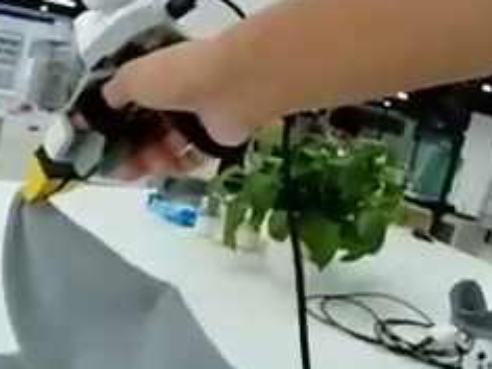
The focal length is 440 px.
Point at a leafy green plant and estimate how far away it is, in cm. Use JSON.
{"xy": [342, 184], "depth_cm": 76.4}
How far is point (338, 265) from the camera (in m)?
1.060
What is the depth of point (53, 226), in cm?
31.6
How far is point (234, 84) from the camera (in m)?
0.240
